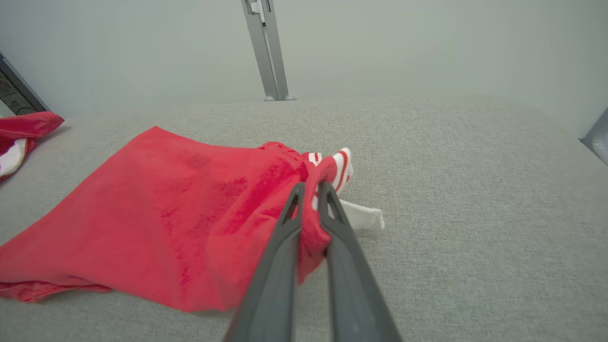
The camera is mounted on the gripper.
- Find the depth of the spot at pixel (469, 46). A rough figure will do. Answer in a sentence.
- It's 57 centimeters away.
- Let me check the distance from the spot at pixel (399, 73) to the spot at pixel (464, 227). A rough figure will do. Tell me briefly.
- approx 54 centimeters
- What distance is the spot at pixel (395, 205) from the camera at? A rough figure will do. Answer in a sentence.
- Its depth is about 24 centimeters.
- Report the depth value at the spot at pixel (464, 227). A rough figure will do. Tell me briefly.
- Looks like 21 centimeters.
- Are the camera and the spot at pixel (114, 223) less than 30 centimeters apart?
- Yes.
